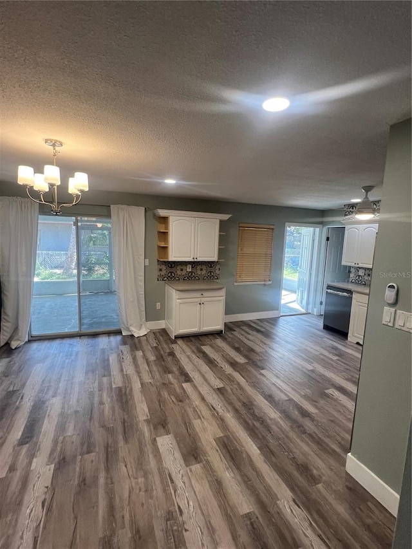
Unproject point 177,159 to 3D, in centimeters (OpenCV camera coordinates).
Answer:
(-26, -104, 231)

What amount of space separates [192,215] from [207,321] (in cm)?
181

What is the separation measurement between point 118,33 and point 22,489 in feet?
8.26

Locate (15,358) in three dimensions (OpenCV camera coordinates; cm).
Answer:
(-251, 111, 336)

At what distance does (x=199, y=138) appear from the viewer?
1796mm

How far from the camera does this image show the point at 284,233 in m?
5.45

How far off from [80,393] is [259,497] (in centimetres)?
198

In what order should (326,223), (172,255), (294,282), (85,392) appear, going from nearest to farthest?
(85,392) → (172,255) → (326,223) → (294,282)

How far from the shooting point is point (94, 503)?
5.17 feet

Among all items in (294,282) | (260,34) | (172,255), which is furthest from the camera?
(294,282)

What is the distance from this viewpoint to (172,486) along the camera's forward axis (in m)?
1.70

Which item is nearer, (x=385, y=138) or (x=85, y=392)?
(x=385, y=138)

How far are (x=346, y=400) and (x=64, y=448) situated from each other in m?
2.70

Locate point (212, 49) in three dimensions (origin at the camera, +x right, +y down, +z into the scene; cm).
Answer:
(2, -85, 97)

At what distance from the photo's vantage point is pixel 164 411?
2.44 meters

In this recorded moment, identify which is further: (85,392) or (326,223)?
(326,223)

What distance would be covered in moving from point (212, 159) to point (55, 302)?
380cm

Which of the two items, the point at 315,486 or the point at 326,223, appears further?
the point at 326,223

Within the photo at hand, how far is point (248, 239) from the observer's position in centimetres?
519

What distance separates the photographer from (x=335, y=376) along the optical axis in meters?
3.20

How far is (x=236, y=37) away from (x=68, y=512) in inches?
99.0

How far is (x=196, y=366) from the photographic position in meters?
3.32

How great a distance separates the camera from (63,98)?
133cm
